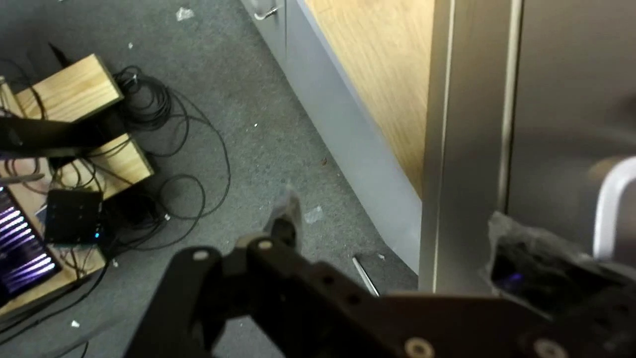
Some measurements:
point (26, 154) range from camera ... 80.2 centimetres
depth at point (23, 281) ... 108.0 centimetres
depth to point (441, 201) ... 32.4 centimetres
